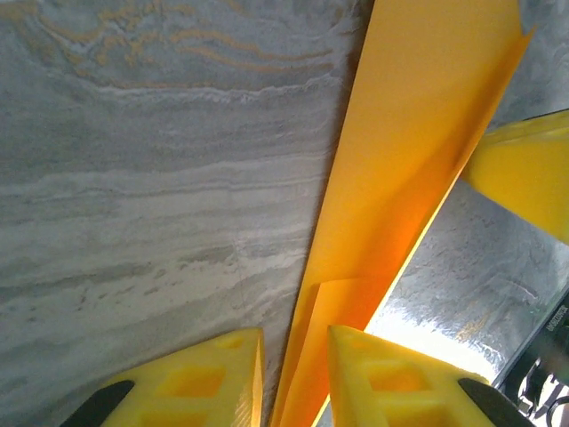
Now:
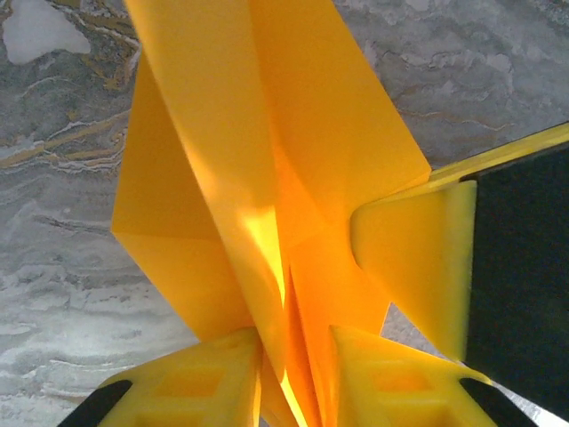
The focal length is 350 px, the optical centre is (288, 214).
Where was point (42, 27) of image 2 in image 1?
out of view
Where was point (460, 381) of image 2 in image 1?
on the gripper
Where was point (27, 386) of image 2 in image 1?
out of view
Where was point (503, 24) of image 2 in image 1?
out of view
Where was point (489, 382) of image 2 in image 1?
on the gripper
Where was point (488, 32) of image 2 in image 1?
out of view
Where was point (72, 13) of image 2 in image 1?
out of view
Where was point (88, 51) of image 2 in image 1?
out of view
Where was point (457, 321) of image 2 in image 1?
out of view
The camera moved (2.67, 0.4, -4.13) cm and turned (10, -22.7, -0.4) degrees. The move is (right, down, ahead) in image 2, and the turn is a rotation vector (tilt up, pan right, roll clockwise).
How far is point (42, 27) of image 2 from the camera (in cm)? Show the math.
In image 1: out of view, so can't triangulate
Depth by eye ≈ 9.9 cm
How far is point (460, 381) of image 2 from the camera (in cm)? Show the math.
In image 1: it moves with the camera, so can't triangulate
Depth by eye ≈ 6.2 cm
